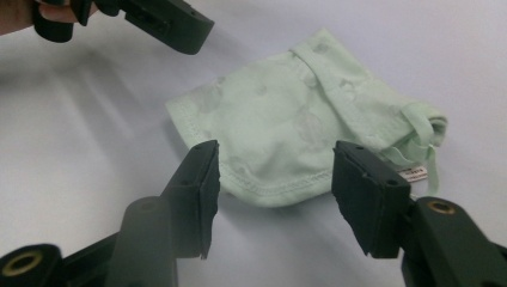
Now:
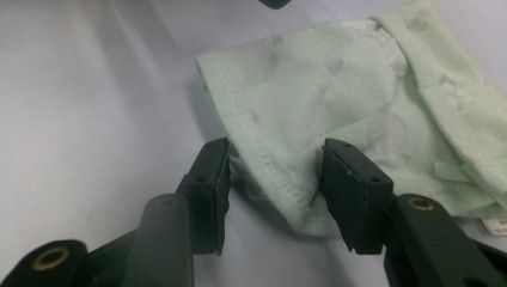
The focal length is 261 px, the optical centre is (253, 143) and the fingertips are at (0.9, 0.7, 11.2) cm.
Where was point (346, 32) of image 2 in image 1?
[268, 65]
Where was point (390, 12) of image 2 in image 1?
[300, 44]
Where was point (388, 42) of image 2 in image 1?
[297, 65]
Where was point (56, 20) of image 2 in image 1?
[42, 101]
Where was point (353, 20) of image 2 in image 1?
[275, 55]
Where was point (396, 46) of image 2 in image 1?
[306, 66]
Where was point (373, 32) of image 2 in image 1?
[288, 60]
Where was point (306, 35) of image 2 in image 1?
[241, 72]
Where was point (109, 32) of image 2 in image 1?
[88, 103]
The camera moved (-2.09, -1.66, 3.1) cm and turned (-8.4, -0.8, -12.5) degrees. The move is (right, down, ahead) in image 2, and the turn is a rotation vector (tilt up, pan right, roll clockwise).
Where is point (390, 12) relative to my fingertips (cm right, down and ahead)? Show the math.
Match in image 1: (300, 44)
Lens distortion: small
Without the rotation = (300, 44) rotated by (8.4, 0.8, 12.5) degrees = (333, 11)
Parallax in x = 333 - 390 = -57 px
Pixels from centre = 333 - 253 = 80 px
Depth = (focal length * move right - pixels from centre * move ahead) / parallax = (261 * (-2.09) - 80 * 3.1) / (-57) = (-545.49 - 248) / (-57) = -793.49 / (-57) = 13.9 cm
Right of the camera = (x - centre x) * depth / focal length = (390 - 253) * 13.9 / 261 = 7.3 cm
Down from the camera = (y - centre y) * depth / focal length = (12 - 143) * 13.9 / 261 = -7.0 cm
From the fingertips = (right, down, depth) - fingertips = (7.3, -7.0, 13.9) - (0.9, 0.7, 11.2) = (6.4, -7.7, 2.7) cm
Between the fingers? no
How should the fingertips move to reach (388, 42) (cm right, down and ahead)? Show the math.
Match in image 1: (297, 65)
Lens distortion: small
Without the rotation = (297, 65) rotated by (8.4, 0.8, 12.5) degrees = (324, 34)
Parallax in x = 324 - 388 = -64 px
Pixels from centre = 324 - 253 = 71 px
Depth = (focal length * move right - pixels from centre * move ahead) / parallax = (261 * (-2.09) - 71 * 3.1) / (-64) = (-545.49 - 220.1) / (-64) = -765.59 / (-64) = 12.0 cm
Right of the camera = (x - centre x) * depth / focal length = (388 - 253) * 12.0 / 261 = 6.2 cm
Down from the camera = (y - centre y) * depth / focal length = (42 - 143) * 12.0 / 261 = -4.6 cm
From the fingertips = (right, down, depth) - fingertips = (6.2, -4.6, 12.0) - (0.9, 0.7, 11.2) = (5.3, -5.3, 0.8) cm
Between the fingers? no
